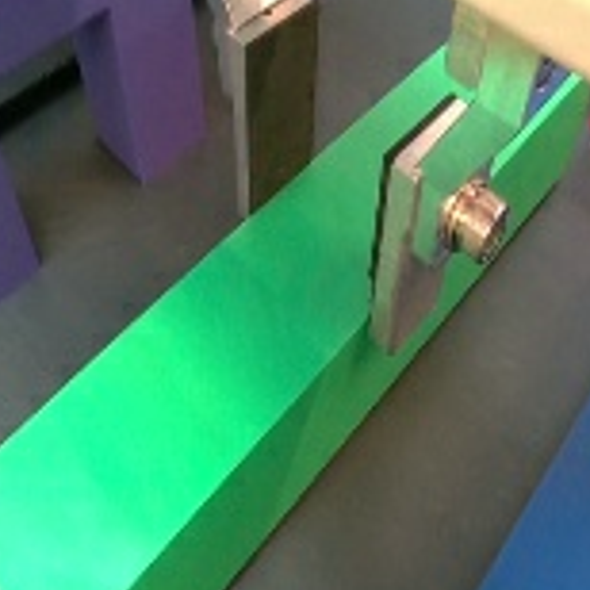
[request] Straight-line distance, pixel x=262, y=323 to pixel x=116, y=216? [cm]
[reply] 10 cm
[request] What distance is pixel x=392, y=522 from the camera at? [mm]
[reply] 156 mm
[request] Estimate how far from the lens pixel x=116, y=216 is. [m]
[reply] 0.21 m
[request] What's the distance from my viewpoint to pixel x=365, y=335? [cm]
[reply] 14 cm
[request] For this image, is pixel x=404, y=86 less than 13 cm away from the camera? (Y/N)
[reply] N
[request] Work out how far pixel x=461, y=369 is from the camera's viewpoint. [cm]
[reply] 18 cm
